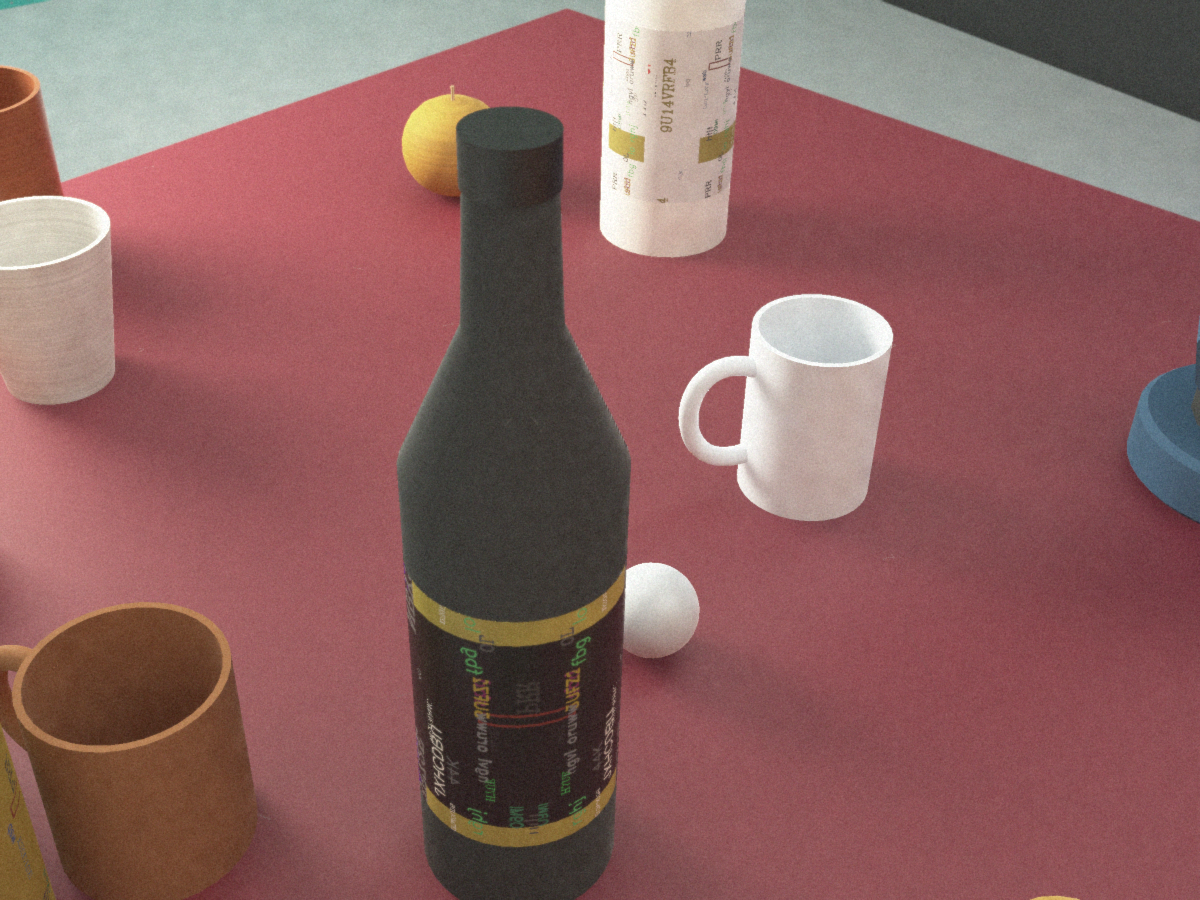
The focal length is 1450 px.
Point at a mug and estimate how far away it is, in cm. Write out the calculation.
Location: (802, 406)
Edges: (763, 508), (799, 295)
Span in the image = sqrt((799 - 763)^2 + (508 - 295)^2) = 216 px
Physical span ≈ 11.1 cm
Depth = focal length * physical span / span in the image = 1450 * 11.1 / 216 = 74.5 cm
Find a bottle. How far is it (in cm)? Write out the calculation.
Location: (515, 548)
Edges: (399, 502), (628, 502)
Span in the image = 628 - 399 = 229 px
Physical span ≈ 7.3 cm
Depth = focal length * physical span / span in the image = 1450 * 7.3 / 229 = 46.2 cm
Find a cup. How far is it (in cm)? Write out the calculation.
Location: (55, 299)
Edges: (57, 196), (57, 403)
Span in the image = 403 - 196 = 207 px
Physical span ≈ 11.7 cm
Depth = focal length * physical span / span in the image = 1450 * 11.7 / 207 = 82.0 cm
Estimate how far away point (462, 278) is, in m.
0.42
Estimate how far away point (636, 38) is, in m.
0.89
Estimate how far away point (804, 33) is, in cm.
318.9
